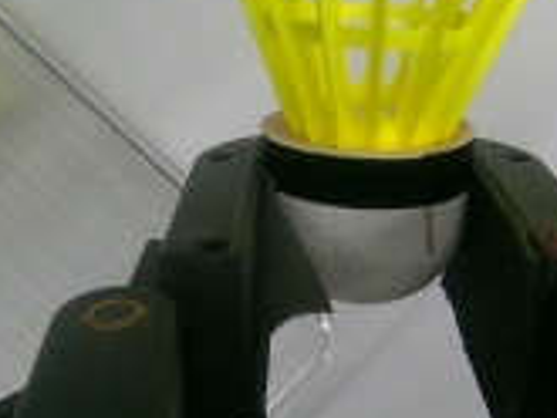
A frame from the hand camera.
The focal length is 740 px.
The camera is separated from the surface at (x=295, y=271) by 9.9 cm.
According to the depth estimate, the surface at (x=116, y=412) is 6.3 cm from the camera.
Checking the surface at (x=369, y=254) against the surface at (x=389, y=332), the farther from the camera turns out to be the surface at (x=389, y=332).
